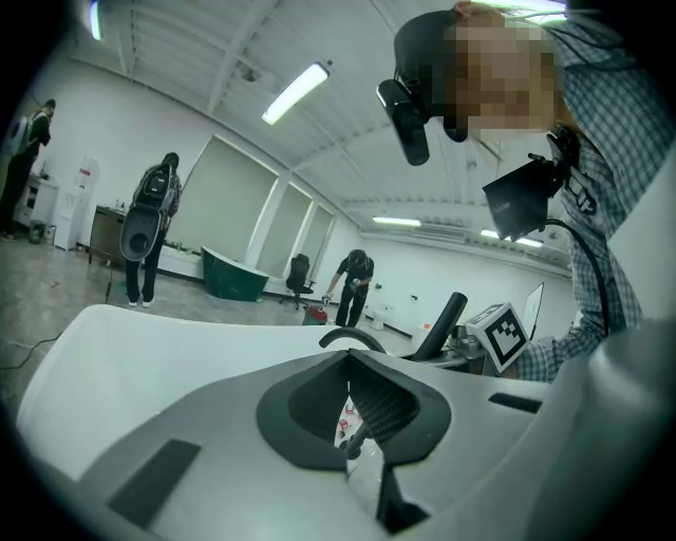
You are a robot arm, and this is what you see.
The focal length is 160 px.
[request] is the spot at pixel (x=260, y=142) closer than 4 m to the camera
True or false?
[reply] true
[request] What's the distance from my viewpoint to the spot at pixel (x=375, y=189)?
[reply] Seen from the camera, the spot at pixel (x=375, y=189) lies at a depth of 3.21 m.
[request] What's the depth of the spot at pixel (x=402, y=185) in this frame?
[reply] The spot at pixel (x=402, y=185) has a depth from the camera of 2.78 m.
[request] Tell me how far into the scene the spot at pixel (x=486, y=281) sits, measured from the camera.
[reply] The camera sees the spot at pixel (x=486, y=281) at a depth of 3.12 m.
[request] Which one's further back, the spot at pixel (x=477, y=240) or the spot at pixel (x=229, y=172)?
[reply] Of the spot at pixel (x=477, y=240) and the spot at pixel (x=229, y=172), the camera is farther from the spot at pixel (x=477, y=240).
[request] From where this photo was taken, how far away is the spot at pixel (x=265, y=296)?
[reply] Looking through the camera, the spot at pixel (x=265, y=296) is about 3.37 m away.
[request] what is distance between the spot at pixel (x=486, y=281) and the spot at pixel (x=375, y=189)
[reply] A string stretched from the spot at pixel (x=486, y=281) to the spot at pixel (x=375, y=189) would measure 3.48 m.
